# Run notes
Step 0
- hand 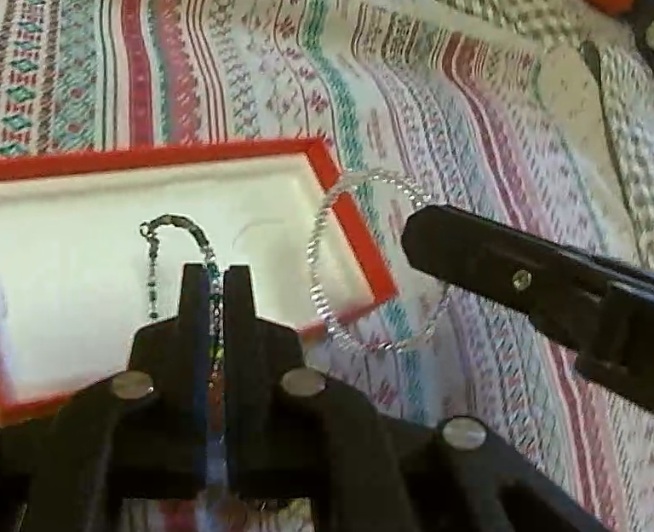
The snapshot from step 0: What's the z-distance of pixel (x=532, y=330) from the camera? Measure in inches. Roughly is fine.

16 inches from the camera.

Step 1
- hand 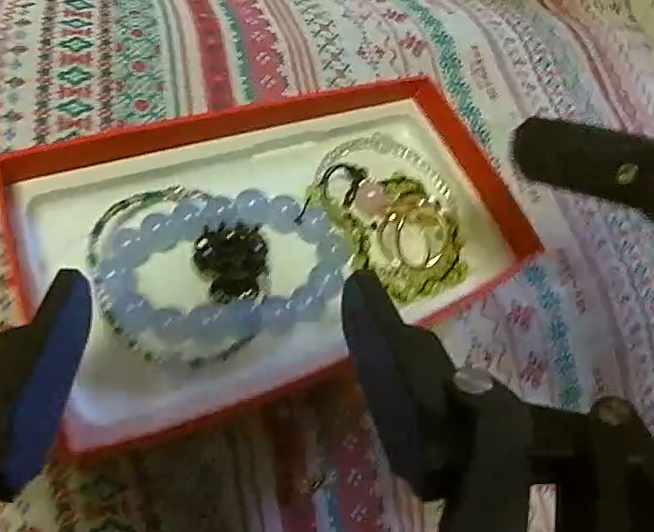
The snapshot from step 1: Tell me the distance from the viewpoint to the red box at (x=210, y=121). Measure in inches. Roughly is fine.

Roughly 7 inches.

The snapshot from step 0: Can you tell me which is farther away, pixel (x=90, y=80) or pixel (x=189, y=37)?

Pixel (x=189, y=37) is further.

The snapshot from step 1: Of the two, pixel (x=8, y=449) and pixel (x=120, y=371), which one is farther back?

Pixel (x=120, y=371) is the farther one.

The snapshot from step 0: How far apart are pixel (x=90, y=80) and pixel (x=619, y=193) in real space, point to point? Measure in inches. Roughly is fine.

It comes to 23 inches.

